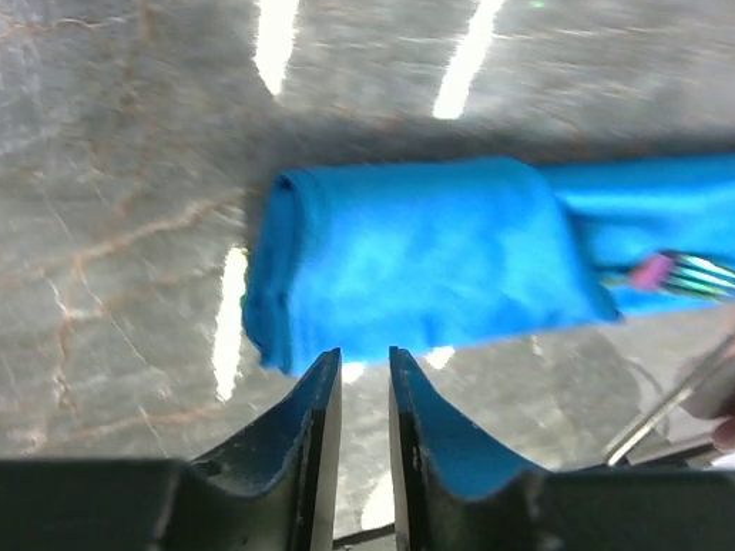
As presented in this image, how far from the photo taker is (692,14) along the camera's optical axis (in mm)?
173

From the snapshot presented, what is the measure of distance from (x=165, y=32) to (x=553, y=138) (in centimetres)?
12.6

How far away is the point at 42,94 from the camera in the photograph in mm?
122

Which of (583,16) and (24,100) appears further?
(583,16)

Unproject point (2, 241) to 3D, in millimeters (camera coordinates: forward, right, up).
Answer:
(141, -93, 9)

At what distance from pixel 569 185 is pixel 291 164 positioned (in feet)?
0.300

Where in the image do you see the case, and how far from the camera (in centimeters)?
[433,258], 17.4 centimeters

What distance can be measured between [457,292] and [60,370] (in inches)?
5.25

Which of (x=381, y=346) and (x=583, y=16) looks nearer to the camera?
(x=583, y=16)

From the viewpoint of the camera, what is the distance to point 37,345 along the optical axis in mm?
169

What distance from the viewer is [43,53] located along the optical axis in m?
0.116

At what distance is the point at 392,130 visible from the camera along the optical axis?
0.162 meters

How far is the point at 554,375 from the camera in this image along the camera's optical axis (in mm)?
325

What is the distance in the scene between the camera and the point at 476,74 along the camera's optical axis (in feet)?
0.522

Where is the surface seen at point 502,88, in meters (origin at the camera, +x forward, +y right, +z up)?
(0.166, 0.040, 0.055)

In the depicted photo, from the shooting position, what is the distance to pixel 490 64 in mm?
159

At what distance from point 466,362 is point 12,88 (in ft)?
0.707

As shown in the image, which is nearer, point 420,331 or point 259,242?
point 259,242
